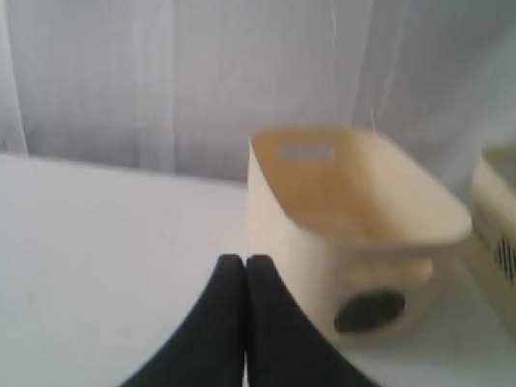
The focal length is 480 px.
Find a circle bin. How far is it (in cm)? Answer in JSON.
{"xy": [361, 232], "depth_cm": 61.0}
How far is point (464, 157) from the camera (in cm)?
72.4
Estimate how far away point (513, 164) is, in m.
0.604
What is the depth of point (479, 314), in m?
0.551
